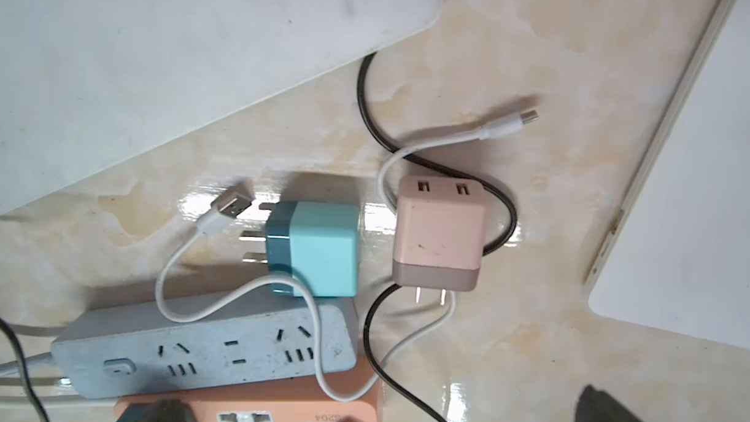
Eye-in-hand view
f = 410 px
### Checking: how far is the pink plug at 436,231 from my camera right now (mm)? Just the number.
194

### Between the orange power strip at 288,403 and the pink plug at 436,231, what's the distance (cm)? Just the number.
13

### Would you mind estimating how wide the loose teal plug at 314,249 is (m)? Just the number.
0.05

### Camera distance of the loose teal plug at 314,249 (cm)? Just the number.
20

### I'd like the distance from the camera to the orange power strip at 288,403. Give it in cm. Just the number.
24

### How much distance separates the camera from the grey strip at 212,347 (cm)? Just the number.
23

